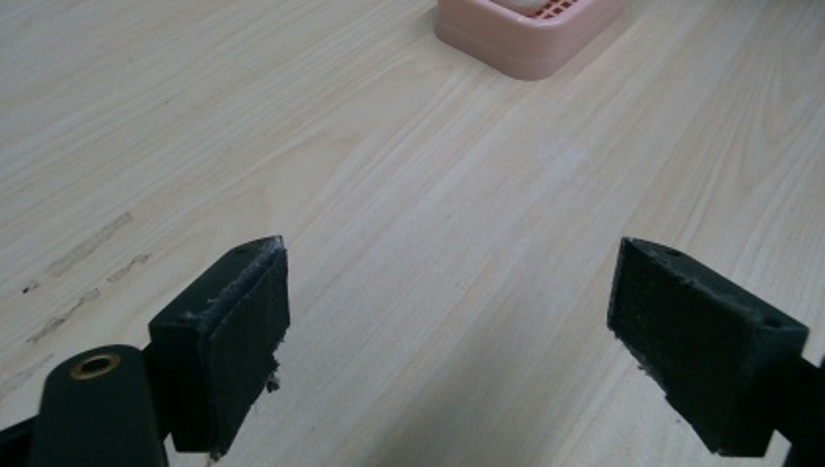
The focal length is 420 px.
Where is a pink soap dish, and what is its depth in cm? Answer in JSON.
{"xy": [522, 39], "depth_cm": 23.3}
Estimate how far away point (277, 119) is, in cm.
23.4
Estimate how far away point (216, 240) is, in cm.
19.4
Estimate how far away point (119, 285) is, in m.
0.182
